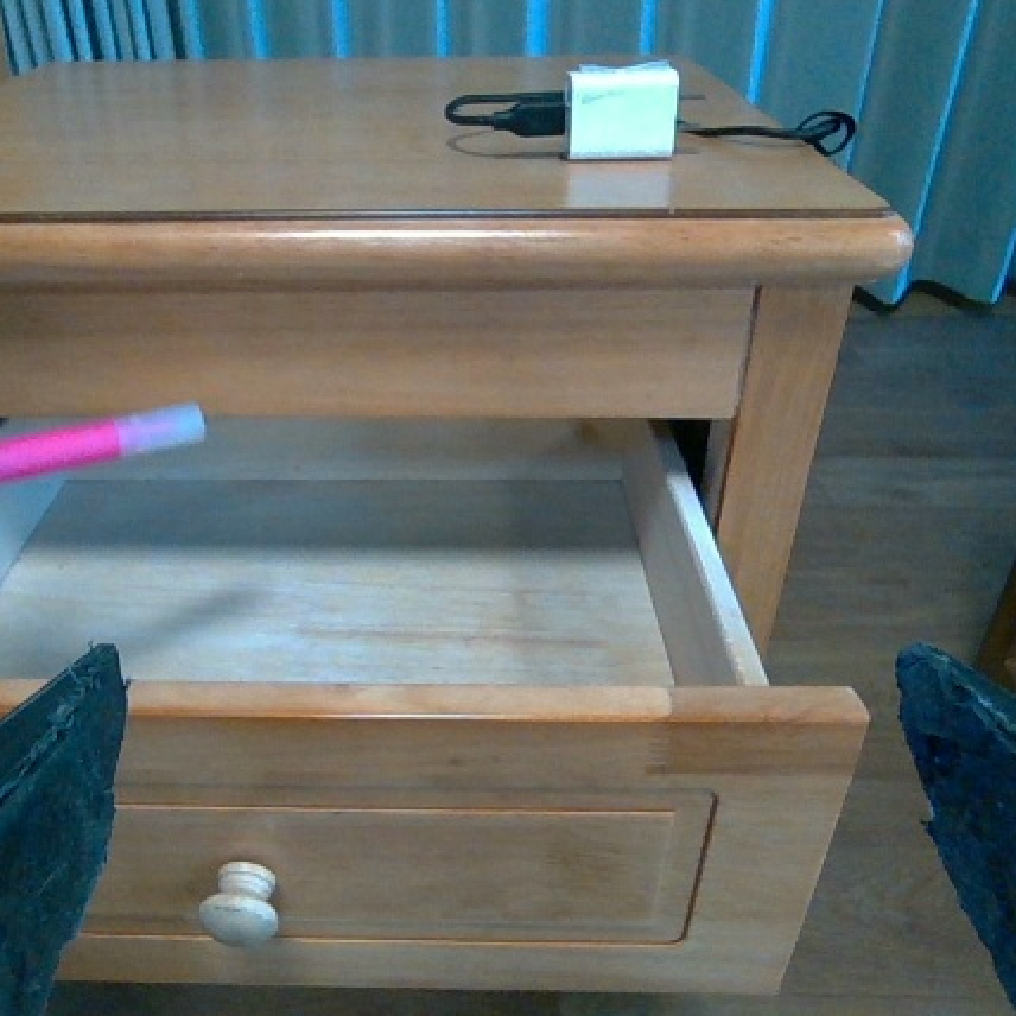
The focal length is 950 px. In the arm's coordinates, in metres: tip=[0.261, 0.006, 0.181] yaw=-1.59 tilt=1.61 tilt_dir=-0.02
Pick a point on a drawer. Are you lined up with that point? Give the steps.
Drawer: pixel (373, 587)
Spot straight below the gripper: below the picture
Offset right in the picture ≈ -0.038 m
Offset up in the picture ≈ 0.311 m
Picture right, in the arm's axes = (cos(yaw), sin(yaw)) = (cos(-1.59), sin(-1.59)) = (-0.019, -1.000)
Picture up, in the arm's axes = (-sin(yaw), cos(yaw)) = (1.000, -0.019)
Move = offset right * picture right + offset up * picture up = -0.038 * (-0.019, -1.000) + 0.311 * (1.000, -0.019) = (0.312, 0.032) m
New position = tip + move = (0.261, 0.006) + (0.312, 0.032) = (0.573, 0.038) m
Length of the move = sqrt(0.312^2 + 0.032^2) = 0.314 m
Lined up (within 0.02 m)? 0.314 >= 0.02, so no
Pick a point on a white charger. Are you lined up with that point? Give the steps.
White charger: pixel (623, 108)
Spot straight below the gripper: below the picture
Offset right in the picture ≈ 0.081 m
Offset up in the picture ≈ 0.362 m
Picture right, in the arm's axes = (cos(yaw), sin(yaw)) = (cos(-1.59), sin(-1.59)) = (-0.019, -1.000)
Picture up, in the arm's axes = (-sin(yaw), cos(yaw)) = (1.000, -0.019)
Move = offset right * picture right + offset up * picture up = 0.081 * (-0.019, -1.000) + 0.362 * (1.000, -0.019) = (0.360, -0.088) m
New position = tip + move = (0.261, 0.006) + (0.360, -0.088) = (0.621, -0.082) m
Length of the move = sqrt(0.360^2 + (-0.088)^2) = 0.371 m
Lined up (within 0.02 m)? 0.371 >= 0.02, so no
